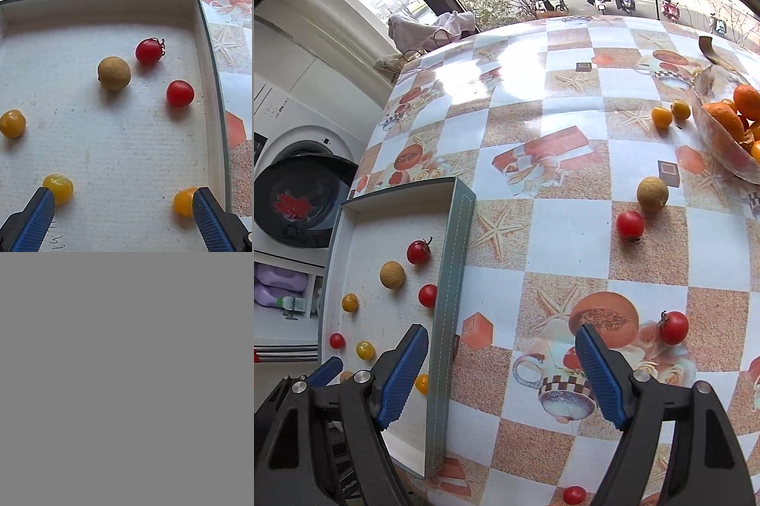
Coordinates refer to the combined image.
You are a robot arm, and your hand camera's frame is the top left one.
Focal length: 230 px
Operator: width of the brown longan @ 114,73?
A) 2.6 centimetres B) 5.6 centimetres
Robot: A
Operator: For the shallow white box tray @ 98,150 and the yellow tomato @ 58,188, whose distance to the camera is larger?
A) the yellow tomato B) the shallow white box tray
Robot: B
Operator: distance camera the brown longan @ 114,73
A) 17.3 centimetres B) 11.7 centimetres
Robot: A
